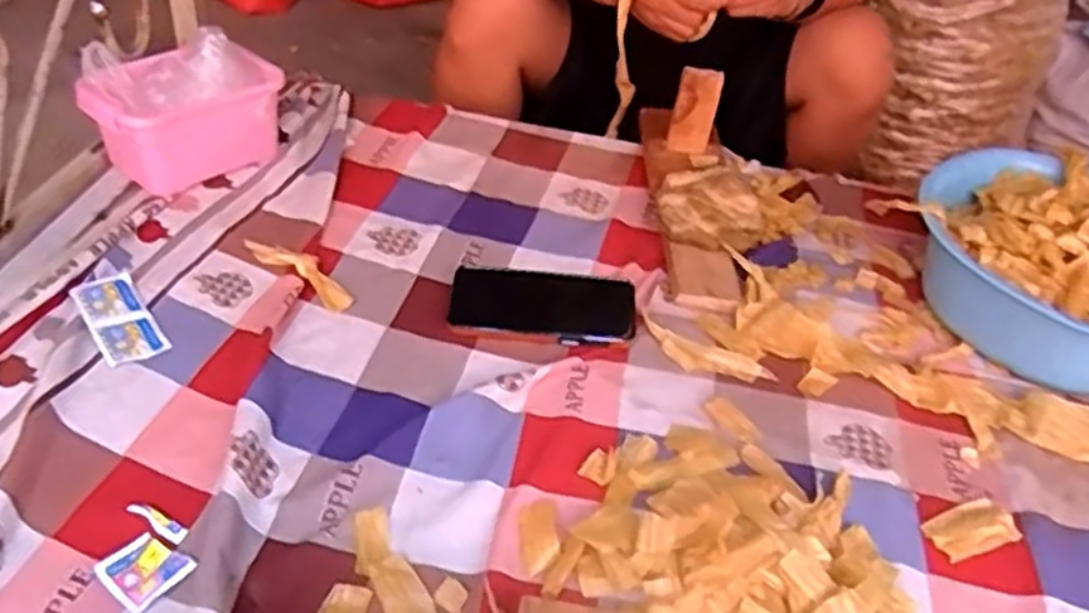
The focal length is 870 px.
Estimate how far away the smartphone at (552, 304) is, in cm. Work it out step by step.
Edges: (449, 297), (636, 316)
Actual size across the view ≈ 17.0 cm
Size in the image = √((636 - 449)² + (316 - 297)²) = 188 px
Depth = focal length × actual size / size in the image = 870 × 17.0 / 188 = 78.7 cm
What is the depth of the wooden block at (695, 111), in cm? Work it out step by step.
Edges: (705, 69), (684, 154)
Actual size across the view ≈ 9.2 cm
Size in the image = √((705 - 684)² + (154 - 69)²) = 88 px
Depth = focal length × actual size / size in the image = 870 × 9.2 / 88 = 91.0 cm
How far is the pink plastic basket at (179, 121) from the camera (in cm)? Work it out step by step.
Edges: (75, 83), (285, 82)
Actual size across the view ≈ 21.3 cm
Size in the image = √((285 - 75)² + (83 - 82)²) = 210 px
Depth = focal length × actual size / size in the image = 870 × 21.3 / 210 = 88.2 cm
